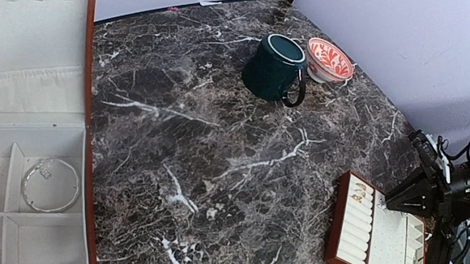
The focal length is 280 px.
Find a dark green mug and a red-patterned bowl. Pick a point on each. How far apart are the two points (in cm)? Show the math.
Dark green mug: at (279, 61), depth ≈ 40.6 cm
Red-patterned bowl: at (331, 58), depth ≈ 57.3 cm
Gap in the image plane ≈ 16.8 cm
Depth gap = 57.3 - 40.6 = 16.7 cm
Distance = √(gap in the image plane² + depth gap²) = √(16.8² + 16.7²) = 23.7 cm
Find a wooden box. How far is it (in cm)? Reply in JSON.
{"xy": [376, 243], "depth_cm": 35.1}
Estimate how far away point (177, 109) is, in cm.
38.9
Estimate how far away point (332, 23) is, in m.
0.77
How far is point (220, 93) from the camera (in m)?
0.44
